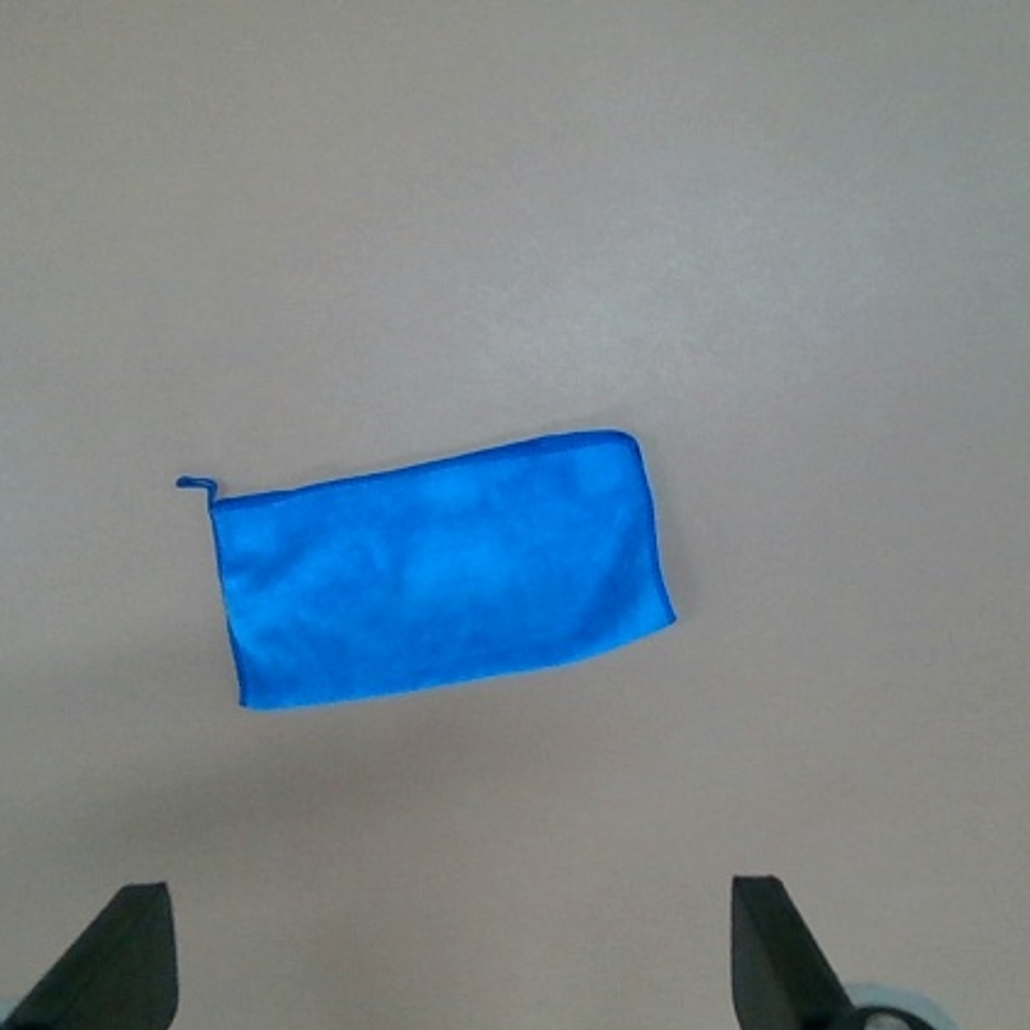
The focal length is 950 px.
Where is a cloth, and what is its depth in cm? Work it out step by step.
Pixel: (501, 560)
Edges: (223, 593), (655, 544)
Span in the image = √((655 - 223)² + (593 - 544)²) = 435 px
True span ≈ 29.5 cm
Distance = focal length · true span / span in the image = 950 · 29.5 / 435 = 64.4 cm
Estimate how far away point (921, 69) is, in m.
0.60
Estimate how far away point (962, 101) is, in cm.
60.2
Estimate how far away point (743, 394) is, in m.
0.62
